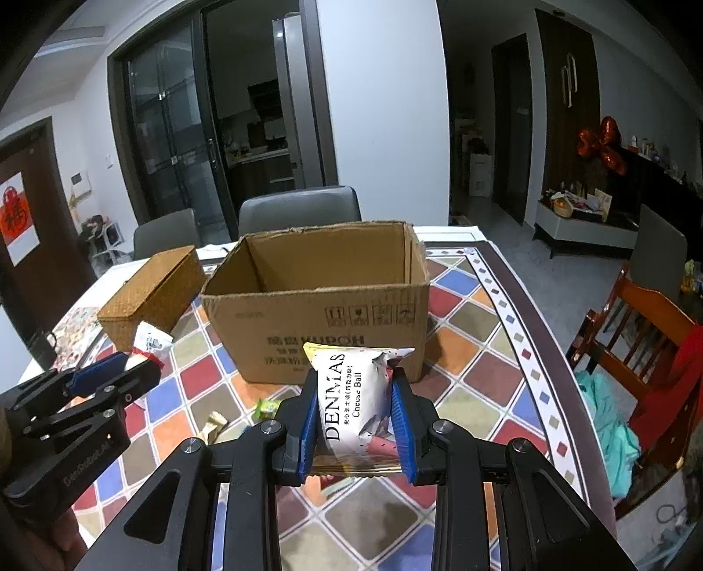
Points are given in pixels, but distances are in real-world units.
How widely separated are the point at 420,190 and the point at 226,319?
131.5 centimetres

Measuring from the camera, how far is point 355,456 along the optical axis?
0.094 m

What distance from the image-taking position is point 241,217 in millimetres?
744

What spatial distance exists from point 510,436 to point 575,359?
0.233 m

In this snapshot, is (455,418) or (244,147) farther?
(244,147)

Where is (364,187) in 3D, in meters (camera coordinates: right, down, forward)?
(0.049, -0.605, 1.335)

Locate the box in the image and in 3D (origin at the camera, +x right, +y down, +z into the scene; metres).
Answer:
(317, 325), at (-0.036, 0.022, 0.255)

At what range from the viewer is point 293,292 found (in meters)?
0.233

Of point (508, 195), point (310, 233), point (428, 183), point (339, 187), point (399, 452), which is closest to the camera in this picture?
point (399, 452)

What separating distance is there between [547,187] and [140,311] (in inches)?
106.40

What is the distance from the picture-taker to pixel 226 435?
27.5 centimetres

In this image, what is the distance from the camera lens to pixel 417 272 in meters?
0.290

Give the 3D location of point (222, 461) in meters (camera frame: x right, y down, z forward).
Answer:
(-0.039, 0.046, 0.062)

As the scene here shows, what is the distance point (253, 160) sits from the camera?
2986mm

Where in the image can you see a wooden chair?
[636,333]

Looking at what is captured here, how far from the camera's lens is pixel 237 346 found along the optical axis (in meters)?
0.286

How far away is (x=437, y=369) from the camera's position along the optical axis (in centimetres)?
33.0

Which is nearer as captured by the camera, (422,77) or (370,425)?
(370,425)

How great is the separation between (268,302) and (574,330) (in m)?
1.719
